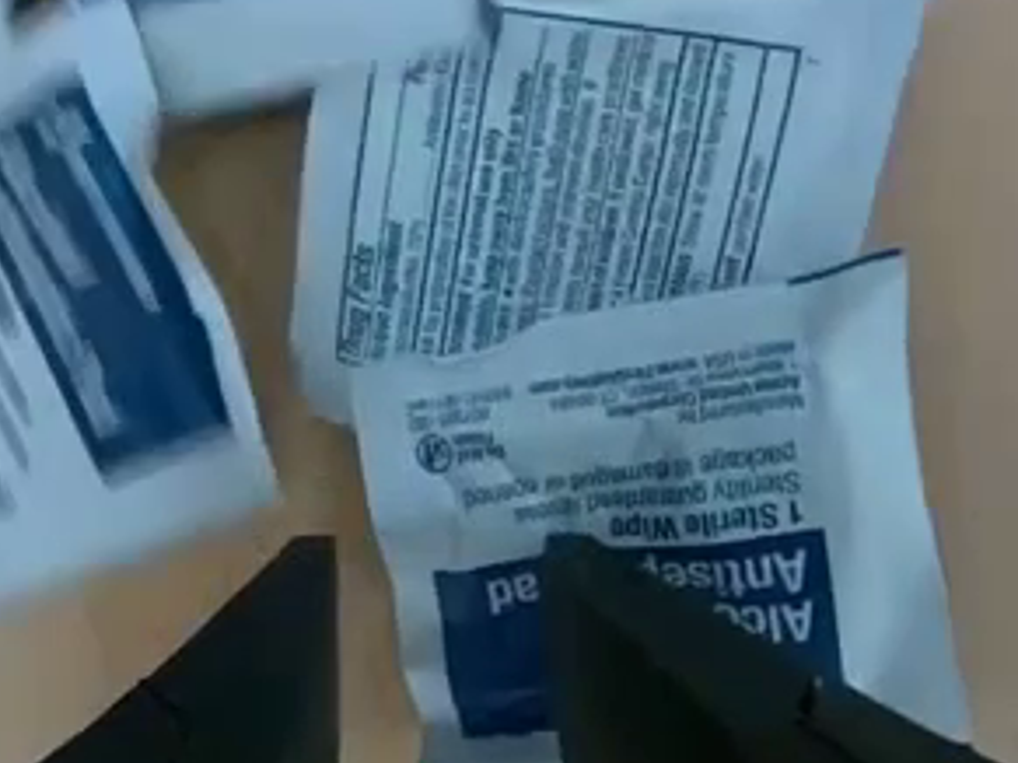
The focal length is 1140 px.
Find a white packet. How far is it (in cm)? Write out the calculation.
Pixel: (687, 428)
Edges: (392, 572), (922, 497)
Size in pixels = sqrt((922 - 392)^2 + (572 - 497)^2) = 535 px
Actual size ≈ 4.8 cm
Distance from the camera = focal length * actual size / size in pixels = 1140 * 4.8 / 535 = 10.2 cm
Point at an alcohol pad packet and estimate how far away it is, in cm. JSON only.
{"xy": [19, 323], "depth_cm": 11.7}
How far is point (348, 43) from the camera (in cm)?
10.7
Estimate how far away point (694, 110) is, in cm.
9.9
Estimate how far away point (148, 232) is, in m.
0.110
